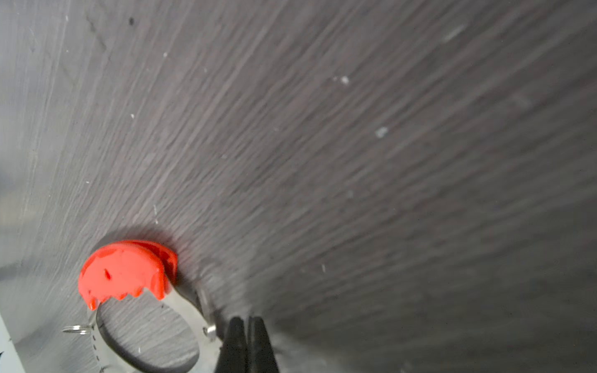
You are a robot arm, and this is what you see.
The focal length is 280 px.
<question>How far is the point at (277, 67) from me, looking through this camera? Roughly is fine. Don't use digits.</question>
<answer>Three inches.</answer>
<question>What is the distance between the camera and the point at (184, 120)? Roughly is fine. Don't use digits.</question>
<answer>Four inches.</answer>
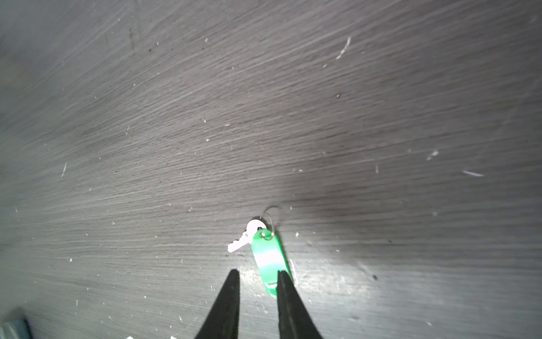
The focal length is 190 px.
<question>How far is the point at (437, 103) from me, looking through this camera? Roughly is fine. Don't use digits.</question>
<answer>Four inches.</answer>
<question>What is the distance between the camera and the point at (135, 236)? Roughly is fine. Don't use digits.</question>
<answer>Eight inches.</answer>
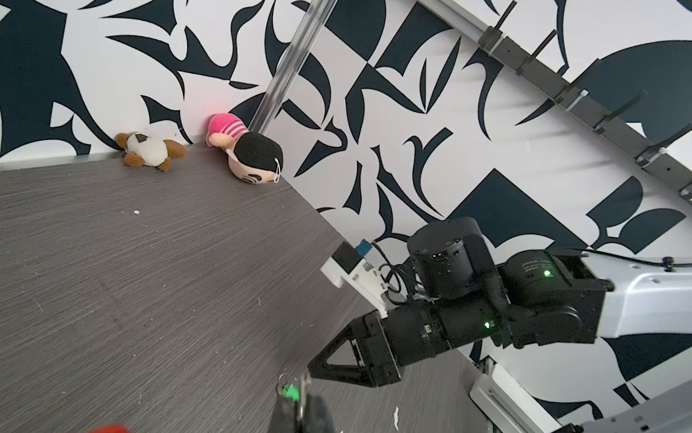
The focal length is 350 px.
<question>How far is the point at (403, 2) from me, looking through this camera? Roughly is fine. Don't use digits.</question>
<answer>Twenty-eight inches.</answer>
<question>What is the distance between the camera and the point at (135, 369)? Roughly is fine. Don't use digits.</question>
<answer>Thirteen inches.</answer>
